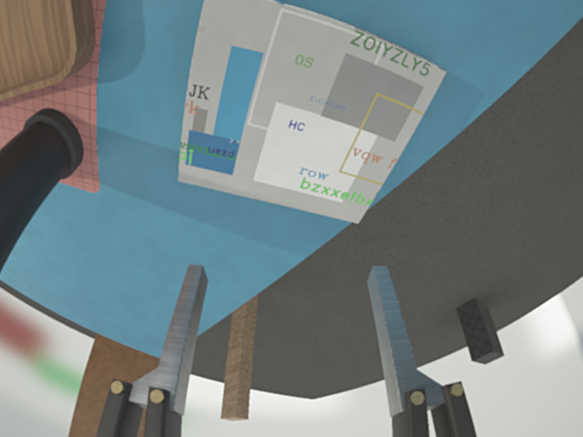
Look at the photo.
range to the box @ column 298, row 106	8.4 in.
depth of the spot at pixel column 432, row 264	75.1 in.
the spot at pixel column 162, row 308 camera range	20.1 in.
estimated depth of the spot at pixel column 376, row 10	7.2 in.
the spot at pixel column 293, row 330 camera depth	102.8 in.
depth to the spot at pixel column 490, row 185	55.5 in.
the spot at pixel column 532, row 36 depth estimate	6.8 in.
the spot at pixel column 281, row 36 depth (from camera)	6.9 in.
